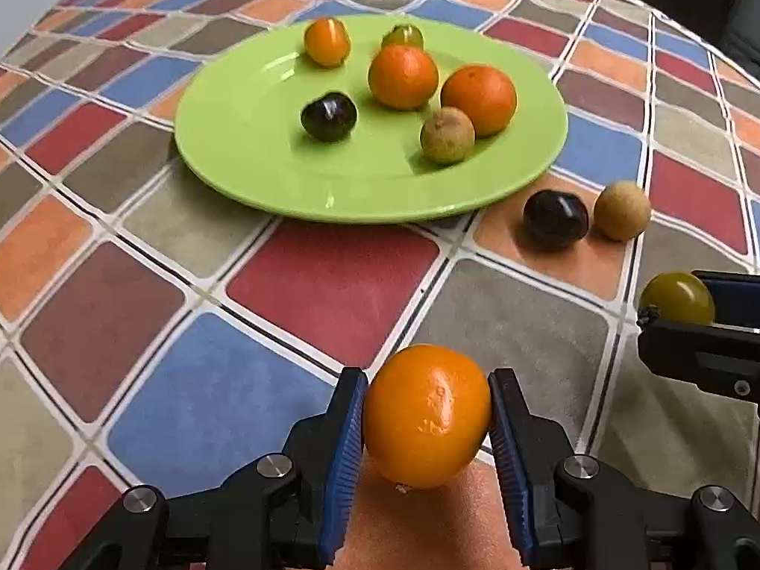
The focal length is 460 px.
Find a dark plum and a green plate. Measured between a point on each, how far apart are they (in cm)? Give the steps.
Dark plum: at (555, 218), depth ≈ 18.7 cm
Green plate: at (253, 146), depth ≈ 21.4 cm
Gap across the image ≈ 14.7 cm
Depth gap = 21.4 - 18.7 = 2.7 cm
Distance = sqrt(gap across the image^2 + depth gap^2) = sqrt(14.7^2 + 2.7^2) = 14.9 cm
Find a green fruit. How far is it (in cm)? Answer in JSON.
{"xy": [678, 299], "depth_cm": 13.2}
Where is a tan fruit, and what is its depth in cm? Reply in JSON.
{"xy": [620, 210], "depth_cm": 19.2}
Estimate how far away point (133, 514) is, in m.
0.06
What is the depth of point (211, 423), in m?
0.14
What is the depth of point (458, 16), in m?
0.38
